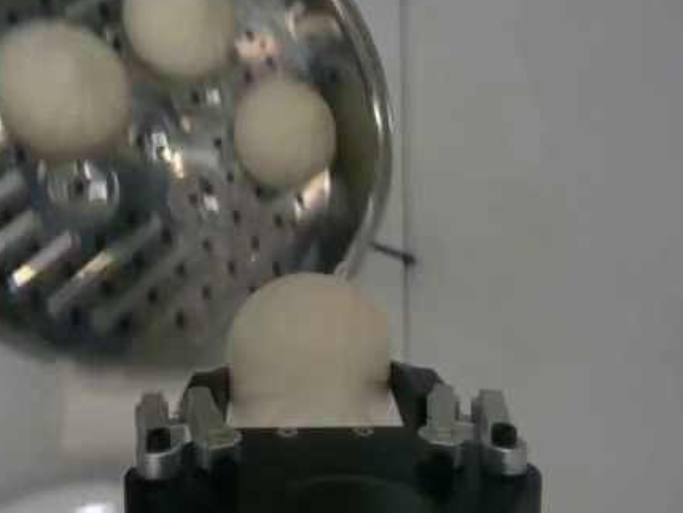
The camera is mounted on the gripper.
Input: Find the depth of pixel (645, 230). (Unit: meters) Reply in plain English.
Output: From where the picture was taken, pixel (645, 230) is about 0.399 m away.
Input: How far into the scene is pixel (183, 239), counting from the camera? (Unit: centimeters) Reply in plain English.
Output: In this image, the depth of pixel (183, 239) is roughly 33.7 cm.
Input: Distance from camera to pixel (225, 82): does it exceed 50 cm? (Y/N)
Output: N.
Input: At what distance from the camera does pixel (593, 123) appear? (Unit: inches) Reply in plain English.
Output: Along the camera's viewing axis, pixel (593, 123) is 17.5 in out.
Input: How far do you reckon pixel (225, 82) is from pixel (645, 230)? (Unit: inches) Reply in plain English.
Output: The estimated distance from pixel (645, 230) to pixel (225, 82) is 12.6 in.
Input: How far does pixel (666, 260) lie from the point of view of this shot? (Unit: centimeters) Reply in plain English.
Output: The distance from the camera to pixel (666, 260) is 38.4 cm.
